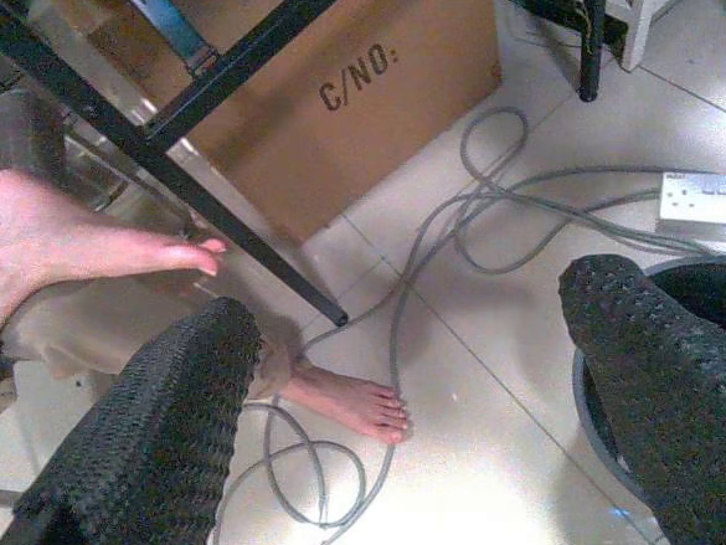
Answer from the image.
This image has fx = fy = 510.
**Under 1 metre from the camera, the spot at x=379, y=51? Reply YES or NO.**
YES

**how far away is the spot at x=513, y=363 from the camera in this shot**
0.721 metres

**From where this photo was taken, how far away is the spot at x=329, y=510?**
0.726 metres

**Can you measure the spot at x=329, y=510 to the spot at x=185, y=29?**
0.632 metres

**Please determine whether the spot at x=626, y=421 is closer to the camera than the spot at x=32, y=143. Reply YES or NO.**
YES

